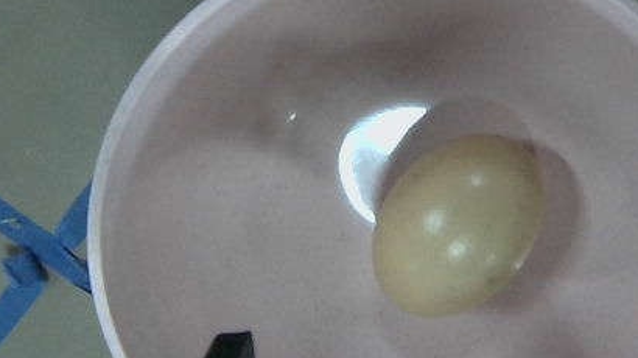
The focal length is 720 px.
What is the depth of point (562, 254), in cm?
22.1
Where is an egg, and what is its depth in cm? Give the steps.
Position in the image: (462, 215)
Edges: (458, 139), (458, 312)
Apparent size = 312 - 139 = 173 px
True size ~ 4.8 cm
Depth = focal length * true size / apparent size = 720 * 4.8 / 173 = 20.0 cm
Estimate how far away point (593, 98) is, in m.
0.199
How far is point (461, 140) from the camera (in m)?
0.204
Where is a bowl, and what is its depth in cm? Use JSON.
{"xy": [363, 49], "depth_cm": 20.7}
